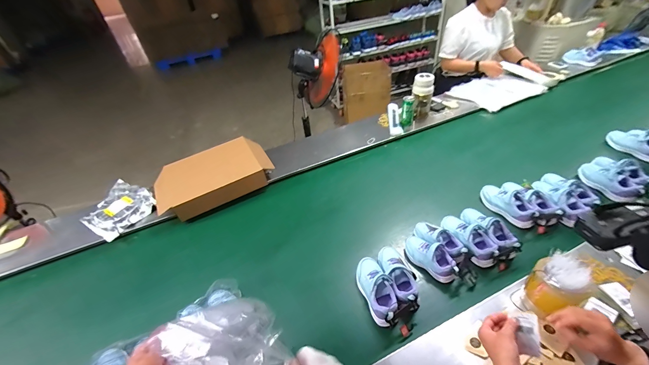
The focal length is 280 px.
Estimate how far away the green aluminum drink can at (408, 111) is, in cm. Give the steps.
Edges: (408, 95), (405, 127)
Real span across the line of sight: about 16.3 cm
Span in pixels = sqrt((408 - 405)^2 + (127 - 95)^2) = 32 px
Distance from the camera = focal length * real span / span in pixels = 280 * 16.3 / 32 = 142.6 cm
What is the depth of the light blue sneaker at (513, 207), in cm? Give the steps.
Edges: (482, 187), (535, 221)
Real span across the line of sight: about 21.9 cm
Span in pixels = sqrt((535 - 482)^2 + (221 - 187)^2) = 63 px
Distance from the camera = focal length * real span / span in pixels = 280 * 21.9 / 63 = 97.3 cm
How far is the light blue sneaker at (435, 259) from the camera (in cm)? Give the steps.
Edges: (405, 240), (456, 277)
Real span across the line of sight: about 19.1 cm
Span in pixels = sqrt((456 - 405)^2 + (277 - 240)^2) = 63 px
Distance from the camera = focal length * real span / span in pixels = 280 * 19.1 / 63 = 84.9 cm
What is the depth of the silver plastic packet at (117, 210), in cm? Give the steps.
Edges: (143, 187), (98, 235)
Real span across the line of sight: about 28.0 cm
Span in pixels = sqrt((143 - 98)^2 + (235 - 187)^2) = 66 px
Distance from the camera = focal length * real span / span in pixels = 280 * 28.0 / 66 = 118.8 cm
